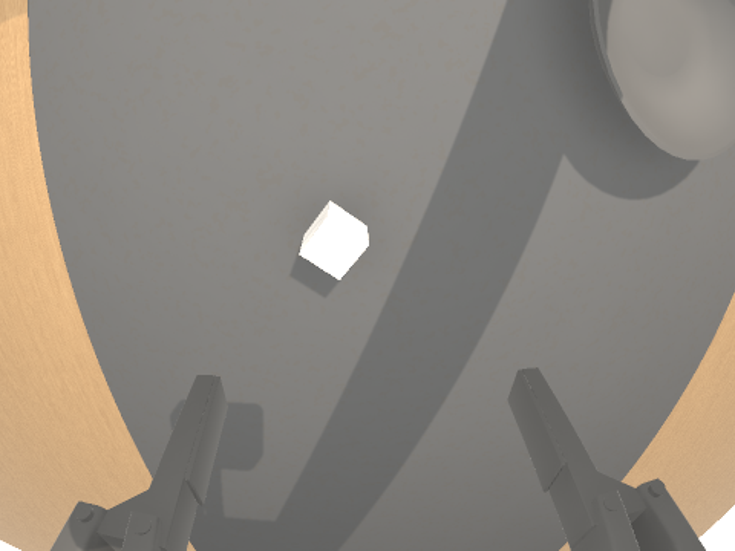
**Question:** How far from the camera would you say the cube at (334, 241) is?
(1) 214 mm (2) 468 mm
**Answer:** (1) 214 mm

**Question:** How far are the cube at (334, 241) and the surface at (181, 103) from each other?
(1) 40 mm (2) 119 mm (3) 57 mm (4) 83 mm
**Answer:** (2) 119 mm

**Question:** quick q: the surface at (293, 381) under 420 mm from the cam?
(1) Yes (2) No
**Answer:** (1) Yes

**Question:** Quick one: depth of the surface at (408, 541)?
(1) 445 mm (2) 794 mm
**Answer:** (1) 445 mm

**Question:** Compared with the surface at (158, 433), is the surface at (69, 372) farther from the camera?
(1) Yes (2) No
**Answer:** (1) Yes

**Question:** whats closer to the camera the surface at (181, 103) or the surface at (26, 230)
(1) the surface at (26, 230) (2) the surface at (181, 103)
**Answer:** (2) the surface at (181, 103)

